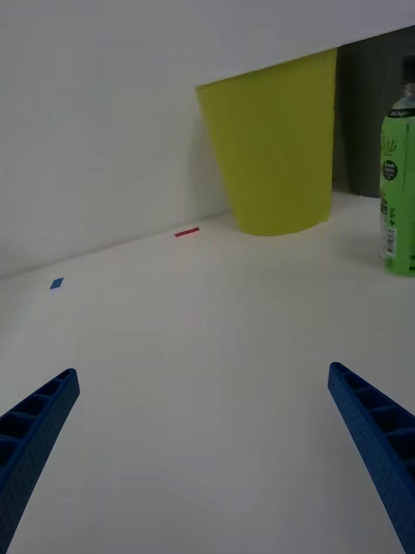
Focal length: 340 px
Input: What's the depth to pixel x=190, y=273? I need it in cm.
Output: 49.5 cm.
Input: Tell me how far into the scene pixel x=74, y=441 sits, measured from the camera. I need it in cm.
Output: 27.6 cm.
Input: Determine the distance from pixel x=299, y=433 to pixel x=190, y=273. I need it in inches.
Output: 11.9 in.
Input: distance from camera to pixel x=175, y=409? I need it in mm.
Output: 278 mm.
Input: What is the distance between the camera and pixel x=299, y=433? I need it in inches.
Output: 9.0 in.
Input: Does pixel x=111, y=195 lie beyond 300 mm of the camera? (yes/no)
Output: Yes.
